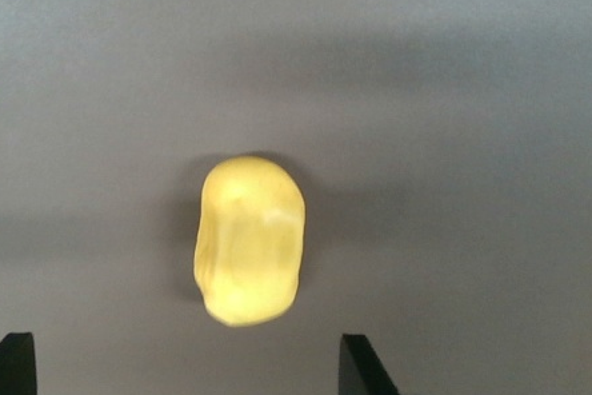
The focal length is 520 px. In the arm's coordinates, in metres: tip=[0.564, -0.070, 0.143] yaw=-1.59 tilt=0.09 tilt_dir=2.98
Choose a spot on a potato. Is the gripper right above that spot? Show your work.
Potato: at (250, 240)
Going straight down, the gripper lands at: (201, 267)
Gap right in the image ≈ 0.023 m
Gap up in the image ≈ 0.016 m
Image right, in the arm's axes = (cos(yaw), sin(yaw)) = (cos(-1.59), sin(-1.59)) = (-0.019, -1.000)
Image up, in the arm's axes = (-sin(yaw), cos(yaw)) = (1.000, -0.019)
Move = gap right · image right + gap up · image up = 0.023 · (-0.019, -1.000) + 0.016 · (1.000, -0.019) = (0.016, -0.023) m
Goal = tip + move = (0.564, -0.070) + (0.016, -0.023) = (0.580, -0.093) m
Length of the move = √(0.016² + (-0.023)²) = 0.028 m
Lined up (within 0.02 m)? 0.028 ≥ 0.02, so no
